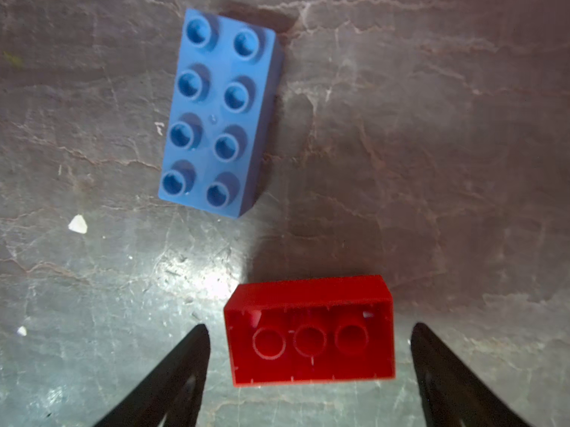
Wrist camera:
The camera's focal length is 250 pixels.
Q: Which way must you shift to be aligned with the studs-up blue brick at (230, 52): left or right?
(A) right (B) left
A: B
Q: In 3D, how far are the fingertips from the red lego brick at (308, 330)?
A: 0.3 inches.
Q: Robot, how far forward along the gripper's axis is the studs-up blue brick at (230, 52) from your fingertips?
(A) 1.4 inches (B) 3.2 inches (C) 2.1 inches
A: A
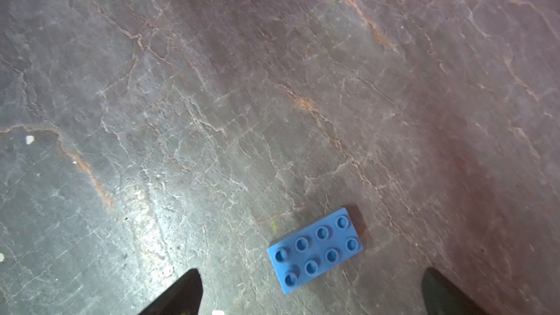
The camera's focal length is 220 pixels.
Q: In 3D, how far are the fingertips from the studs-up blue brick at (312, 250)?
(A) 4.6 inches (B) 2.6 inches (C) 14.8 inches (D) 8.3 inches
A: B
